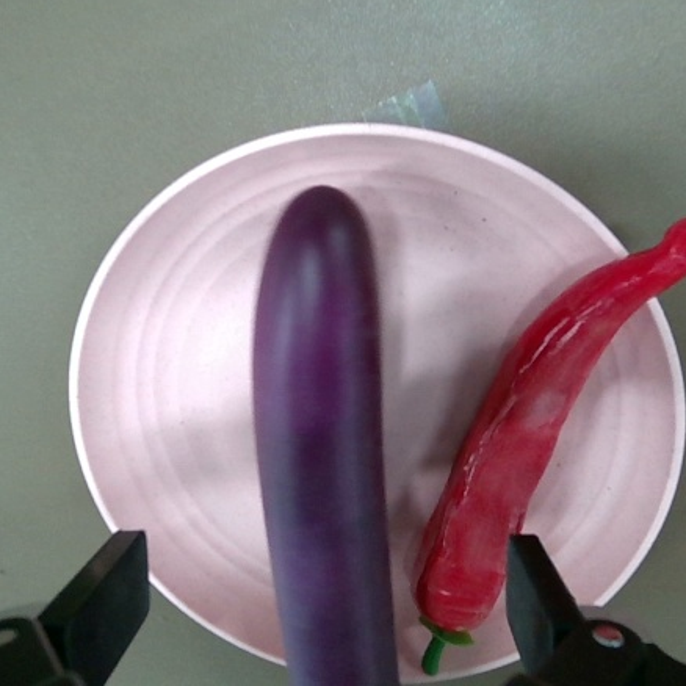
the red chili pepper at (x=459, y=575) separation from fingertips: 6 centimetres
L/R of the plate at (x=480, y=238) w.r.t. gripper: right
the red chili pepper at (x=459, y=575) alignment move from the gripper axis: 4 centimetres to the right; 3 centimetres down
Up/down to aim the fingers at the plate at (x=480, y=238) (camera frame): up
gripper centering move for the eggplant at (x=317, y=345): 0 centimetres to the left; 5 centimetres up
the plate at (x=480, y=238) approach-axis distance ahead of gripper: 3 centimetres
